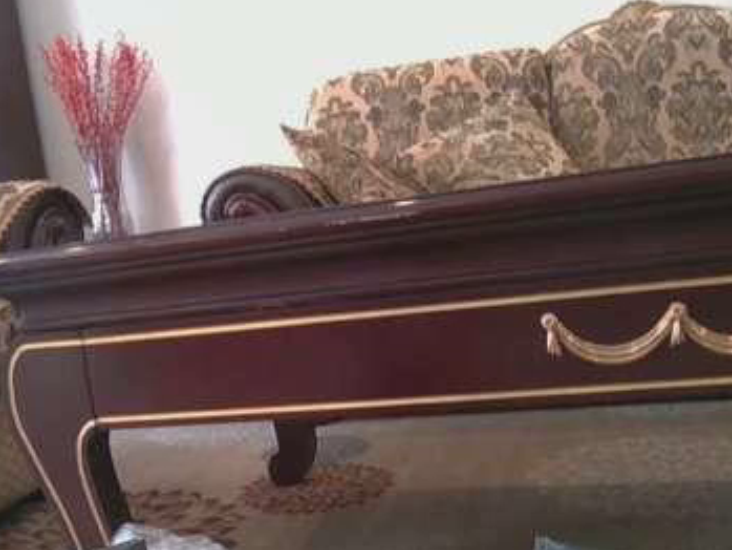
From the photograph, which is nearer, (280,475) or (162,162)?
(280,475)

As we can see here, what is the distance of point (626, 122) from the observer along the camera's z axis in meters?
2.435

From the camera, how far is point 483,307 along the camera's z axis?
0.796 meters

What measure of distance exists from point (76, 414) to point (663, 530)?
0.845 meters

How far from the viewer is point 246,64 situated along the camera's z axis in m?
2.999

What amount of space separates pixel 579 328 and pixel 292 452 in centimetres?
94.1

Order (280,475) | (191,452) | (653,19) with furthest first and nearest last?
1. (653,19)
2. (191,452)
3. (280,475)

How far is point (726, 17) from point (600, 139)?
467mm

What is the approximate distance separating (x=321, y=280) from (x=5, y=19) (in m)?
2.762

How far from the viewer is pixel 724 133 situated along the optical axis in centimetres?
238.0

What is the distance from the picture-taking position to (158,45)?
3.063 m

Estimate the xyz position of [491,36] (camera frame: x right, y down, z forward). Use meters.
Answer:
(0.403, -0.768, 2.816)

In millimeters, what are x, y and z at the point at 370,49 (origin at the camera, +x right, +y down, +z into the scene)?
(7, -760, 2905)

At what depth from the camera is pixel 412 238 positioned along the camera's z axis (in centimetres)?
78.7

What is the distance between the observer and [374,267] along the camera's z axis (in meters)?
0.810

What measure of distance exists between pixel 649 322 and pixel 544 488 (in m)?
0.739

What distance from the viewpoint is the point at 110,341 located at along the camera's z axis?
88.6 cm

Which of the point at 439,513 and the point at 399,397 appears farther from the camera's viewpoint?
the point at 439,513

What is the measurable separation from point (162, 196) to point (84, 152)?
12.70 inches

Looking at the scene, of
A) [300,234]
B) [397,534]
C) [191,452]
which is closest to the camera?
[300,234]

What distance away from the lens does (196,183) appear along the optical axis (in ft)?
10.077

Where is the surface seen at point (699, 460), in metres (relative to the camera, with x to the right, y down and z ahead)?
(0.593, 0.334, 1.484)

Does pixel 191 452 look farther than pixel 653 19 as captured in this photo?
No
